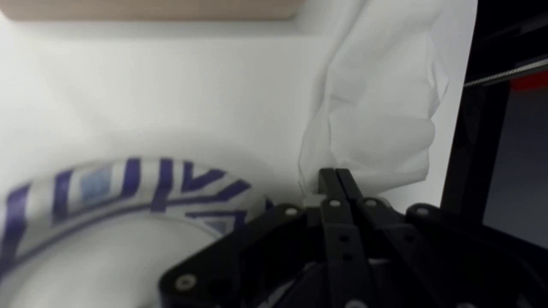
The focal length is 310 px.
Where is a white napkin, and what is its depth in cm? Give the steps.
Pixel: (370, 129)
Opposite edges: (325, 85), (435, 111)
Size in the image = √((435 - 325)² + (111 - 85)²) = 113 px
True size ≈ 6.8 cm
Distance = focal length × true size / size in the image = 310 × 6.8 / 113 = 18.7 cm
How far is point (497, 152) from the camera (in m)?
1.31
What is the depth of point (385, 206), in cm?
12.6
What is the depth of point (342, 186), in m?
0.15
